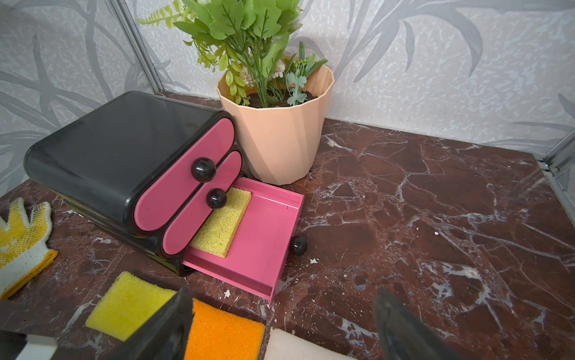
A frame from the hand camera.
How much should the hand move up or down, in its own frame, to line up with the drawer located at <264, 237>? It's 149mm down.
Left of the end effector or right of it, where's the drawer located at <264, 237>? The answer is left.
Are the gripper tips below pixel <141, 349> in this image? No.
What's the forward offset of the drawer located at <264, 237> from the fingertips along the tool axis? Still 211mm.
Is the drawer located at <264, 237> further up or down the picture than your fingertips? The drawer located at <264, 237> is further up in the picture.
